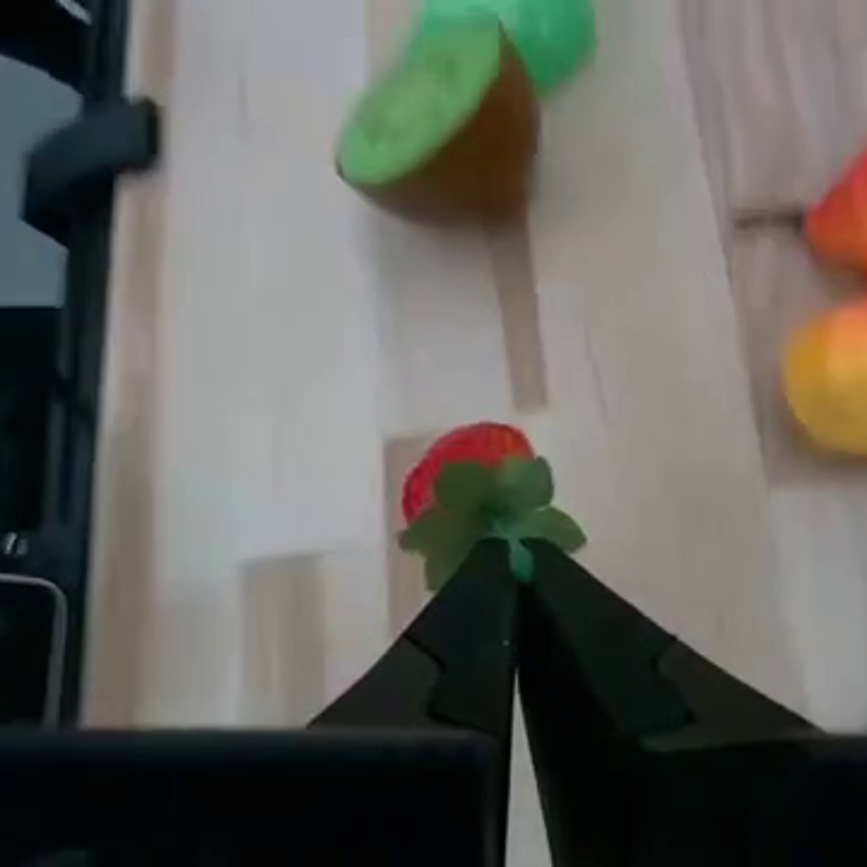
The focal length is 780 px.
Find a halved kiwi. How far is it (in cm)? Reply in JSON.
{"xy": [437, 140], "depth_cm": 16.8}
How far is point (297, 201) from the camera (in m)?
0.232
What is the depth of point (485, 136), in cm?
17.2
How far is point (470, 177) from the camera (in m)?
0.177
